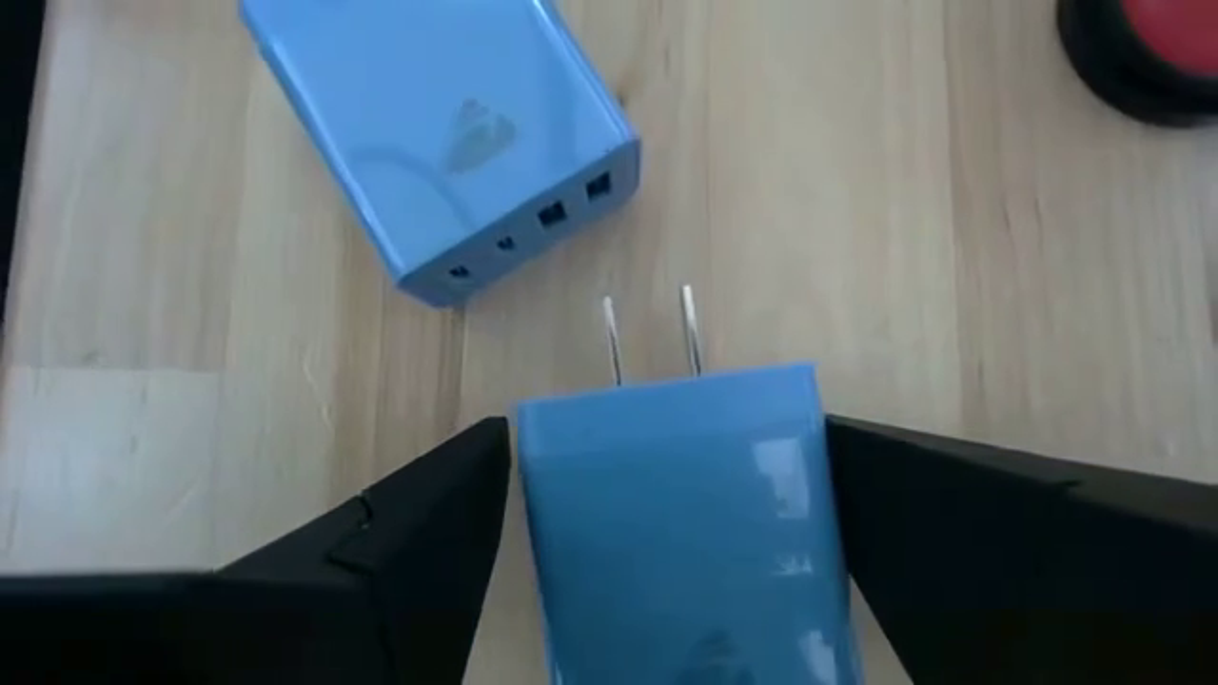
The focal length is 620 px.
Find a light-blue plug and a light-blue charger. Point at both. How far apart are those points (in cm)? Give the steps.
Light-blue plug: at (459, 111), depth ≈ 9.5 cm
Light-blue charger: at (674, 469), depth ≈ 9.2 cm
Offset across the image ≈ 6.4 cm
Depth offset = 9.5 − 9.2 = 0.3 cm
Straight-line distance = √(offset across the image² + depth offset²) = √(6.4² + 0.3²) = 6.4 cm
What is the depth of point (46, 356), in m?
0.122
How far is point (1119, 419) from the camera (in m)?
0.113
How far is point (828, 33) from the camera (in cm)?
12.3
